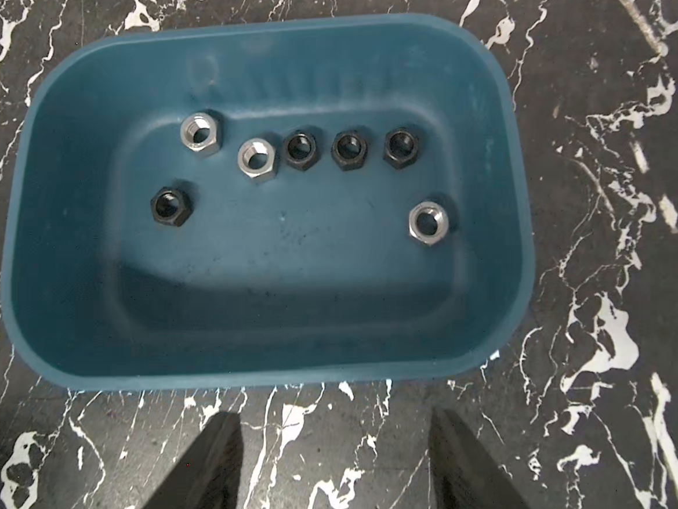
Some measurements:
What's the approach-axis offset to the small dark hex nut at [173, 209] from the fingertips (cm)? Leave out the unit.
15.8
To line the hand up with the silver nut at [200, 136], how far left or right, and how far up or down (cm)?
9.4 left and 1.1 up
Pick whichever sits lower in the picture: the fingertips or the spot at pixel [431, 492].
the spot at pixel [431, 492]
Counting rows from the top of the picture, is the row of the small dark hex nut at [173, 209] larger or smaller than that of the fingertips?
smaller
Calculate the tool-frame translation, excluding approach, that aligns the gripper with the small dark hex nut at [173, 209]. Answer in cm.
10.6 left and 2.4 down
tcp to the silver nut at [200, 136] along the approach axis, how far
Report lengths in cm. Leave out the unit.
19.0
